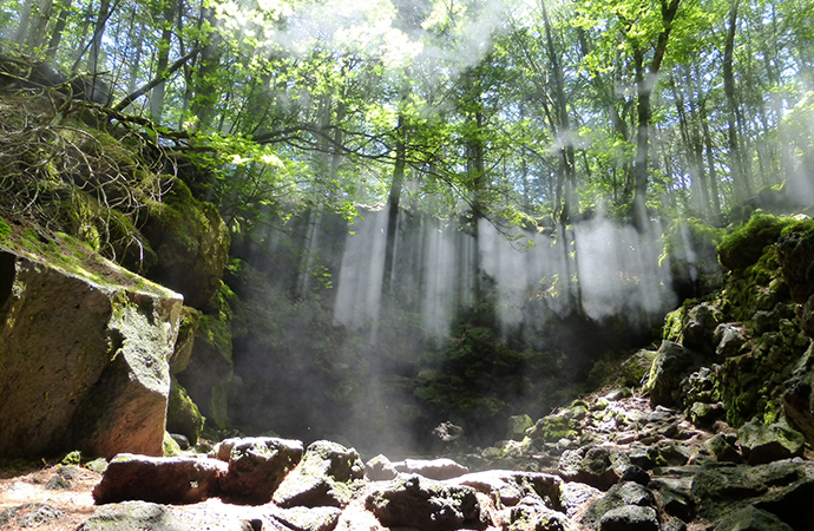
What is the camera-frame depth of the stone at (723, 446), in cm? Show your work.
Opposite edges: (705, 447), (738, 447)
True size across the view: about 30.6 cm
Apparent size = 738 - 705 = 33 px
Focal length: about 390 px
Depth = focal length * true size / apparent size = 390 * 30.6 / 33 = 361.6 cm
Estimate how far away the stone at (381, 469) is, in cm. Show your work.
Opposite edges: (365, 471), (398, 471)
True size across the view: about 33.4 cm
Apparent size = 398 - 365 = 33 px
Depth = focal length * true size / apparent size = 390 * 33.4 / 33 = 394.7 cm
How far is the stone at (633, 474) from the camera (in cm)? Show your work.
Opposite edges: (621, 474), (650, 479)
True size across the view: about 25.8 cm
Apparent size = sqrt((650 - 621)^2 + (479 - 474)^2) = 29 px
Depth = focal length * true size / apparent size = 390 * 25.8 / 29 = 347.0 cm
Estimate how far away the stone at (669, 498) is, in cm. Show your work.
Opposite edges: (648, 487), (695, 506)
True size across the view: about 36.8 cm
Apparent size = sqrt((695 - 648)^2 + (506 - 487)^2) = 51 px
Depth = focal length * true size / apparent size = 390 * 36.8 / 51 = 281.4 cm
